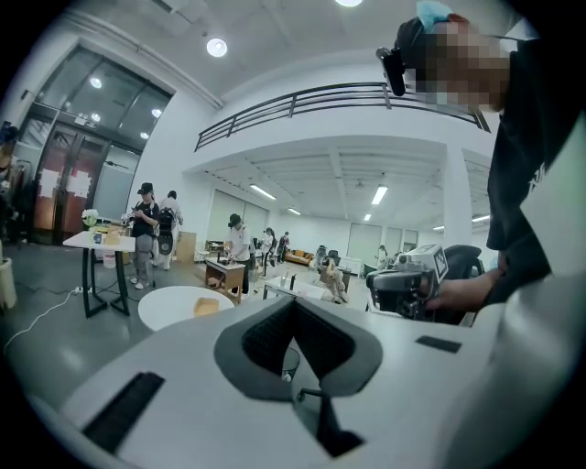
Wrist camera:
How far back is the surface at (270, 159) relative to the tan box located at (206, 308), as seen by the camera? Give it in feet. Use a full sentence. Not visible? Then just say 'skip'.
Along the viewing axis, the surface at (270, 159) lies beyond the tan box located at (206, 308) by 6.7 ft.
